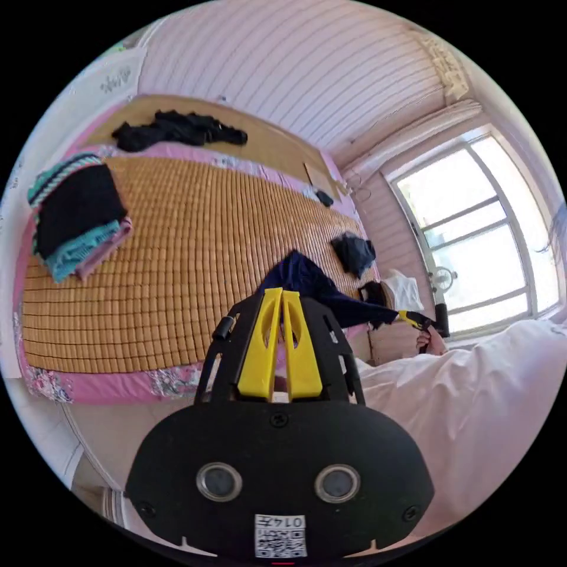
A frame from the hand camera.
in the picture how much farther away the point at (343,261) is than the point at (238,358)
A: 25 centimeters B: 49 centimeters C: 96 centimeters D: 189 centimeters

C

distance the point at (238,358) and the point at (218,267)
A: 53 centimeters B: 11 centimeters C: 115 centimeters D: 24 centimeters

A

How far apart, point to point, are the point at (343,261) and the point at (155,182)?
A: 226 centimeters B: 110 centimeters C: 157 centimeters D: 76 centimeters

B

